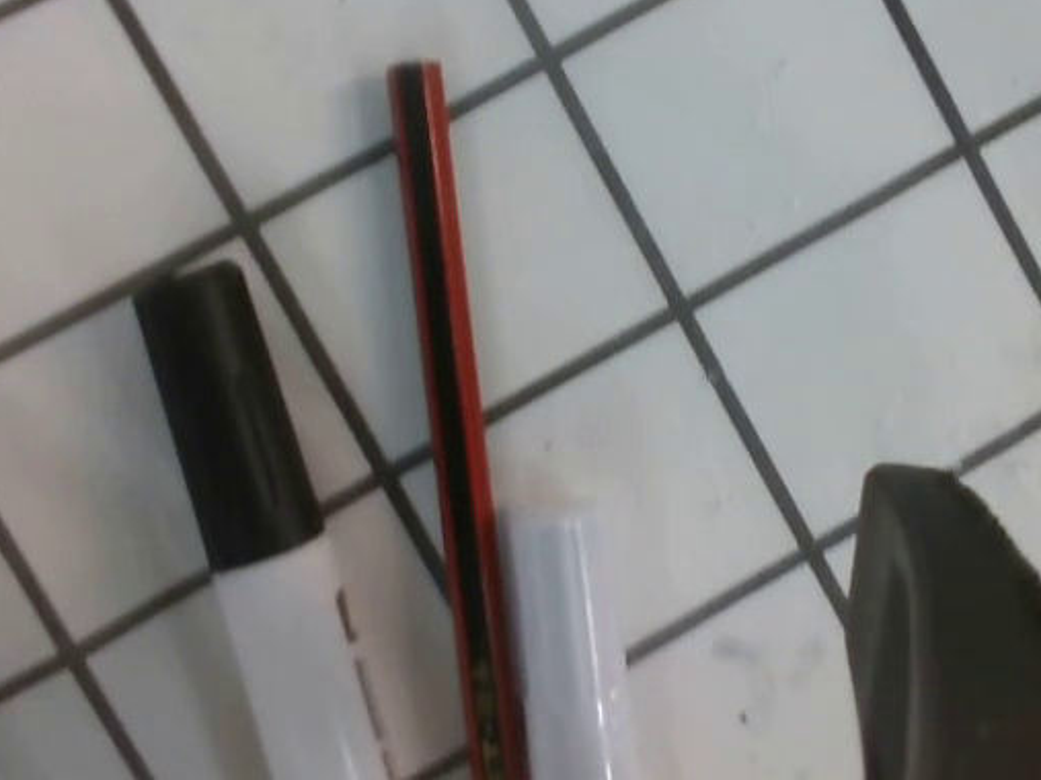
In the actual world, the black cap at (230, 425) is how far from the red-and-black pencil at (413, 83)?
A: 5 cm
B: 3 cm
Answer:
A
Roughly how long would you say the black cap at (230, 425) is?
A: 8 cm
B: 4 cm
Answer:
B
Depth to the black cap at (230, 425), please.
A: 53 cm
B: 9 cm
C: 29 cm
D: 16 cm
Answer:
D
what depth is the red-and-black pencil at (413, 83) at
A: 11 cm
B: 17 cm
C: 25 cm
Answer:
B
